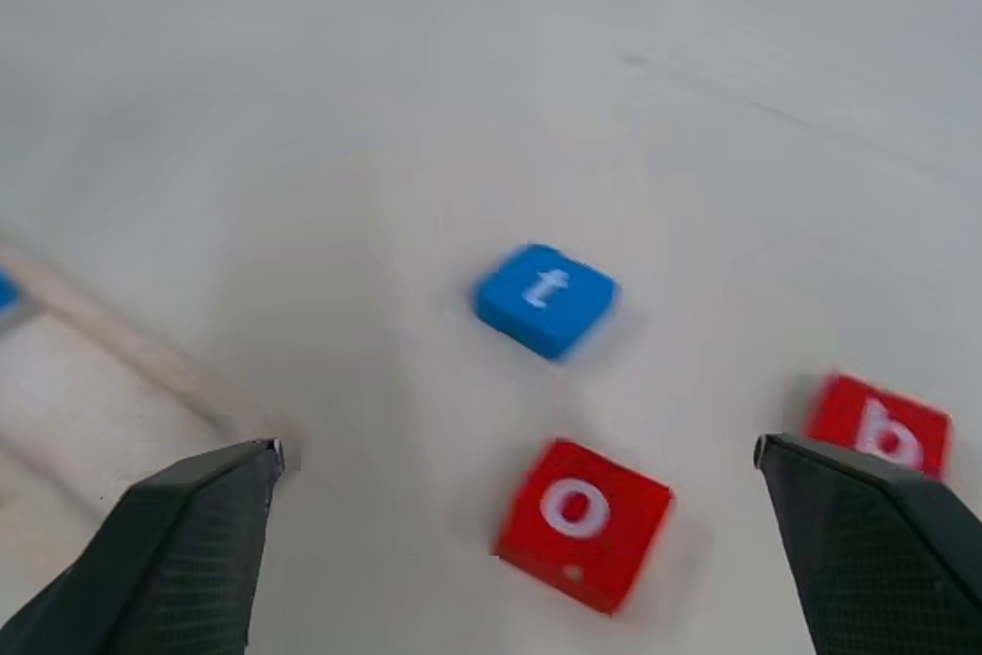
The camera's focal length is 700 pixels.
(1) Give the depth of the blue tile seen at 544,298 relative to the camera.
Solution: Roughly 0.199 m.
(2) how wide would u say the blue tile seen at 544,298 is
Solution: Roughly 0.032 m.
